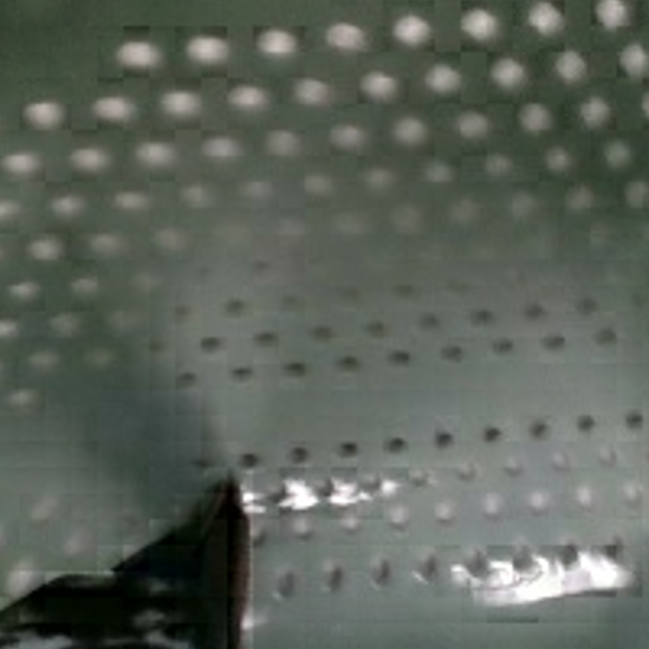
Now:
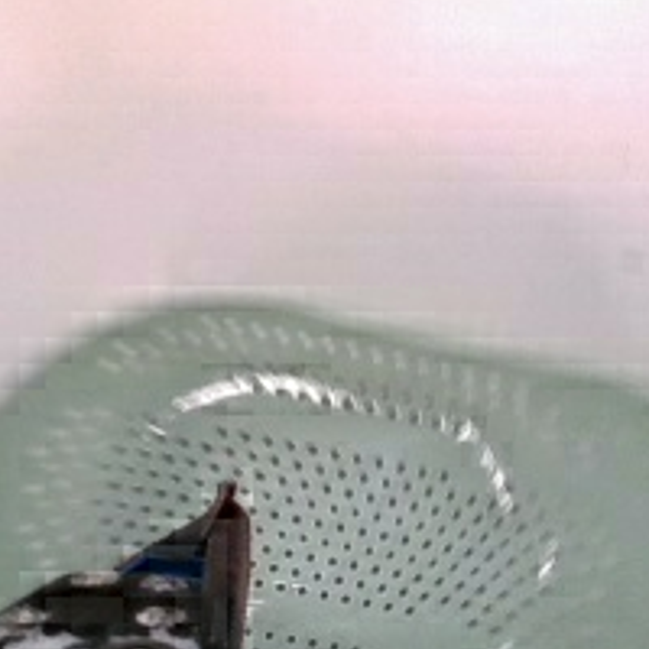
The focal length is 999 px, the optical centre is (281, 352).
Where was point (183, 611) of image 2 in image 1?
on the gripper
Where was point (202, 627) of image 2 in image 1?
on the gripper
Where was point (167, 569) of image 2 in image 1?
on the gripper
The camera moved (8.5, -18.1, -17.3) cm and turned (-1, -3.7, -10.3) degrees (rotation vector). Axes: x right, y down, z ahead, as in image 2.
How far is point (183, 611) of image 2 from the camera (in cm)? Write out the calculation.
Match in image 1: it moves with the camera, so can't triangulate
Depth ≈ 11.7 cm
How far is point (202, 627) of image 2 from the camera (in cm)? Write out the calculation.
Match in image 1: it moves with the camera, so can't triangulate
Depth ≈ 11.4 cm
